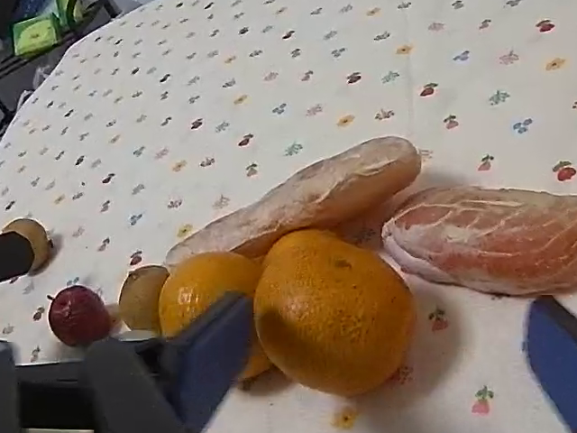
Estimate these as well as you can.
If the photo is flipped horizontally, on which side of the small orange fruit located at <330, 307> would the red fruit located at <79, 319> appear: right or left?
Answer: right
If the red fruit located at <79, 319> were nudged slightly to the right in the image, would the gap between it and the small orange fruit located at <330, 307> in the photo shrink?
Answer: yes
